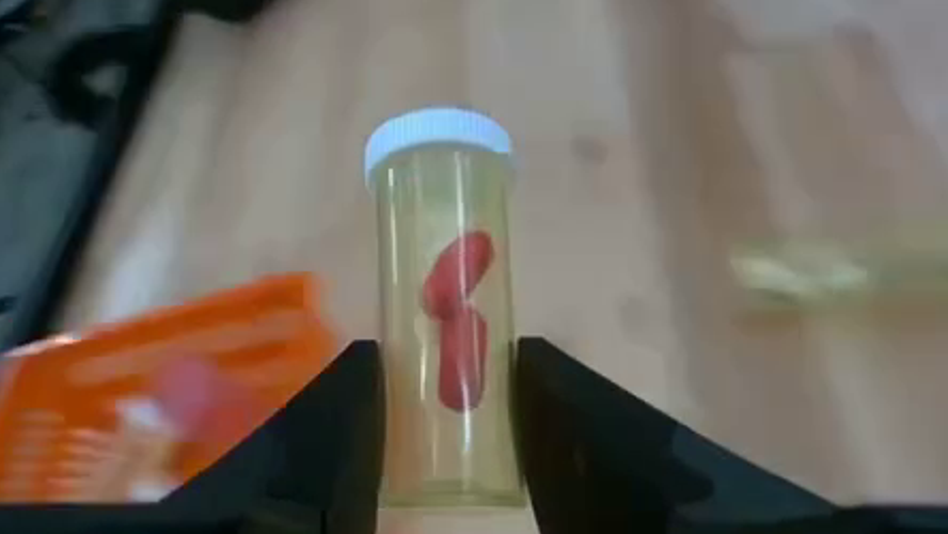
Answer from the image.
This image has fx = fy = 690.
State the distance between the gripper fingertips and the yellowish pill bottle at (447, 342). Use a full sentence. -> From the fingertips, the distance to the yellowish pill bottle at (447, 342) comes to 0.014 metres.
